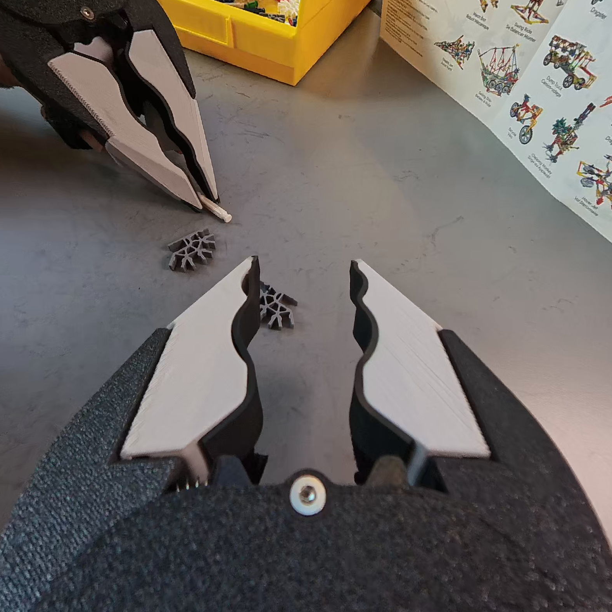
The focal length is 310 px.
Tell me the distance between the camera and the spot at pixel x=28, y=128. (in cm)
24.4
Depth difference? the spot at pixel x=303, y=187 vs. the spot at pixel x=193, y=339. (in cm)
15.1
Let me know the depth of the spot at pixel x=419, y=421. (in cm)
6.9
